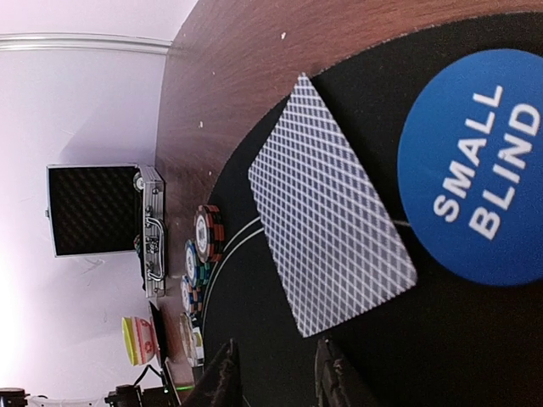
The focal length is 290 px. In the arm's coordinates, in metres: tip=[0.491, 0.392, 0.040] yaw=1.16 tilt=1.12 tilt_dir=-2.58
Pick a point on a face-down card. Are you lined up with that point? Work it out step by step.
Face-down card: at (331, 216)
Where the gripper would land, going straight down: (316, 345)
Offset right in the picture ≈ 0.013 m
Offset up in the picture ≈ 0.049 m
Picture right, in the arm's axes = (cos(yaw), sin(yaw)) = (cos(1.16), sin(1.16)) = (0.399, 0.917)
Picture up, in the arm's axes = (-sin(yaw), cos(yaw)) = (-0.917, 0.399)
Move = offset right · picture right + offset up · picture up = 0.013 · (0.399, 0.917) + 0.049 · (-0.917, 0.399) = (-0.040, 0.031) m
Target = tip + move = (0.491, 0.392) + (-0.040, 0.031) = (0.451, 0.423) m
Distance to move = √((-0.040)² + 0.031²) = 0.051 m
Lined up (within 0.02 m)? 0.051 ≥ 0.02, so no
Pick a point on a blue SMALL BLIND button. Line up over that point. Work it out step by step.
Blue SMALL BLIND button: at (475, 165)
Where the gripper would land, going straight down: (316, 345)
Offset right in the picture ≈ 0.064 m
Offset up in the picture ≈ 0.056 m
Picture right, in the arm's axes = (cos(yaw), sin(yaw)) = (cos(1.16), sin(1.16)) = (0.399, 0.917)
Picture up, in the arm's axes = (-sin(yaw), cos(yaw)) = (-0.917, 0.399)
Move = offset right · picture right + offset up · picture up = 0.064 · (0.399, 0.917) + 0.056 · (-0.917, 0.399) = (-0.026, 0.081) m
Target = tip + move = (0.491, 0.392) + (-0.026, 0.081) = (0.465, 0.473) m
Distance to move = √((-0.026)² + 0.081²) = 0.085 m
Lined up before moving (within 0.02 m)? 0.085 ≥ 0.02, so no
